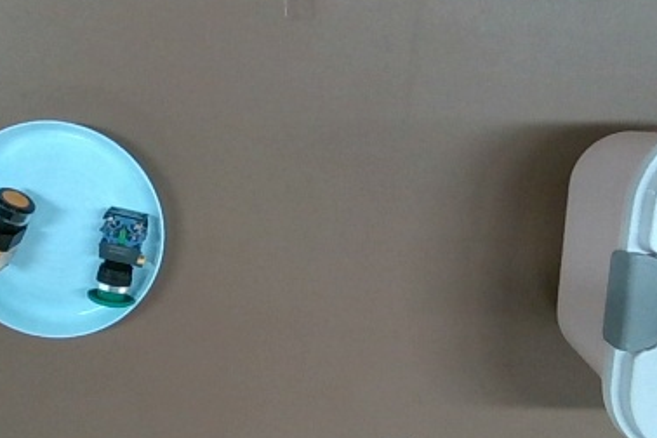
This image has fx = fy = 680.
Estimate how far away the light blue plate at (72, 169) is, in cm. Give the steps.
Real size ≈ 18.3 cm
Opposite edges: (53, 122), (53, 336)
Apparent size = 336 - 122 = 214 px
Distance = focal length × real size / apparent size = 680 × 18.3 / 214 = 58.1 cm
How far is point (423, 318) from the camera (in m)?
0.589
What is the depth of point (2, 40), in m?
0.540
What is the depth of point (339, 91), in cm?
54.9
